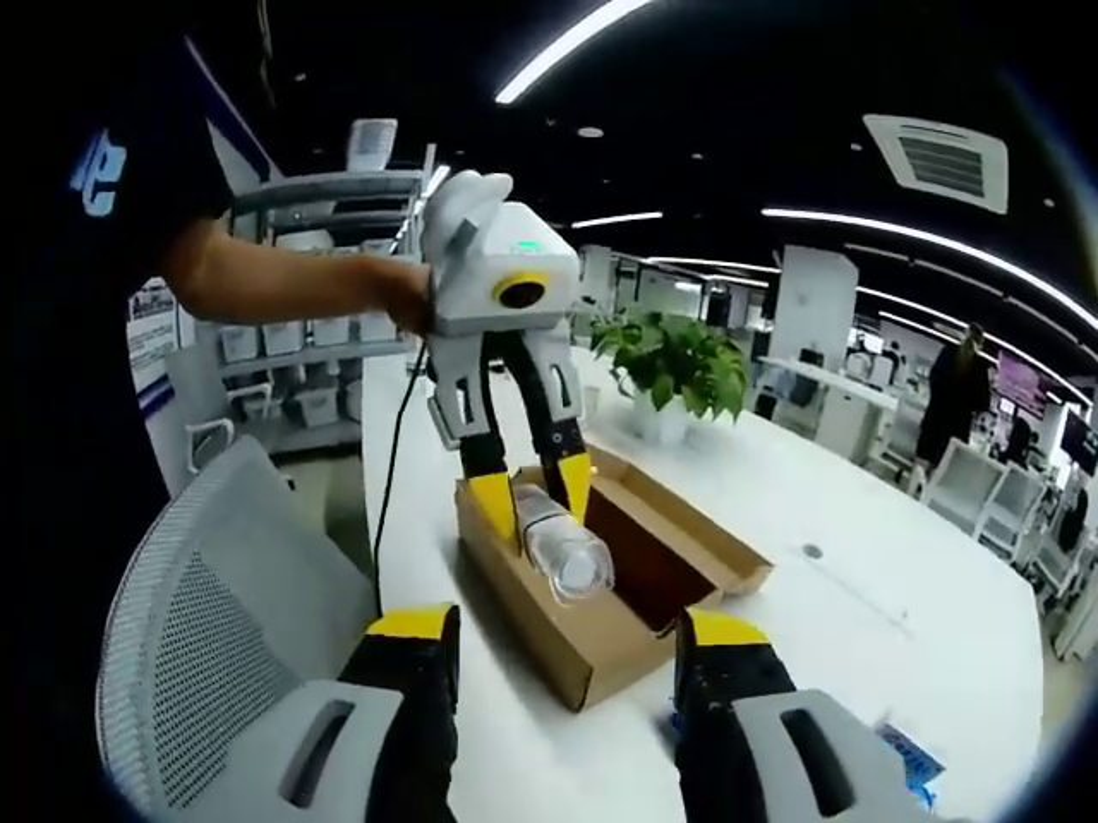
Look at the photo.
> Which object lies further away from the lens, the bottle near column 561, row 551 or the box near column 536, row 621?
box
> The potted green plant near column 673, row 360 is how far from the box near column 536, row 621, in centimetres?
59
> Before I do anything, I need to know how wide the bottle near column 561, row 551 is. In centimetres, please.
3
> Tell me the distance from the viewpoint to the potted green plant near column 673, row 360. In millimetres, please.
708
